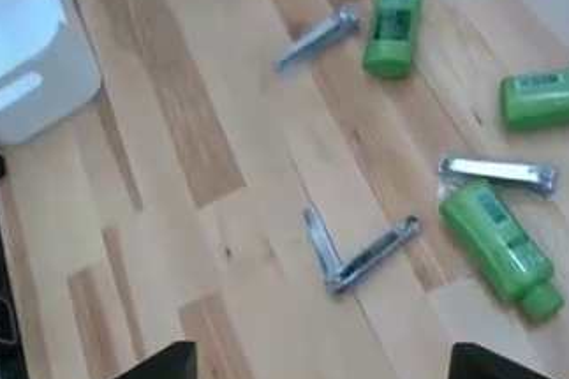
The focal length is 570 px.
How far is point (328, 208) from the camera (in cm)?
44.3
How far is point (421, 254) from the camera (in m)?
0.41
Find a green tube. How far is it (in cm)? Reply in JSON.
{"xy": [513, 265], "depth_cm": 36.2}
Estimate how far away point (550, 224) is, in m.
0.39
